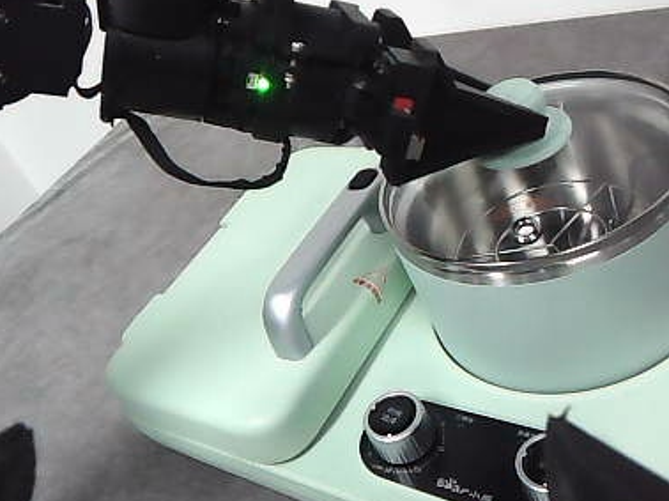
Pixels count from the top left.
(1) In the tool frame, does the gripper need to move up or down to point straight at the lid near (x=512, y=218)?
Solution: To aim directly at the lid near (x=512, y=218), the end effector must shift, in its own frame, down.
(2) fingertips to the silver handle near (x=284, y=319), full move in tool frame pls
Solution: You'd move 0.003 meters left, 0.123 meters down and 0.300 meters forward.
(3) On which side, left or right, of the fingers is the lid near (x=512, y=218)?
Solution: Pretty sure it's right.
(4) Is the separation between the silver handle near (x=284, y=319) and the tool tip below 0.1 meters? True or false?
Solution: False
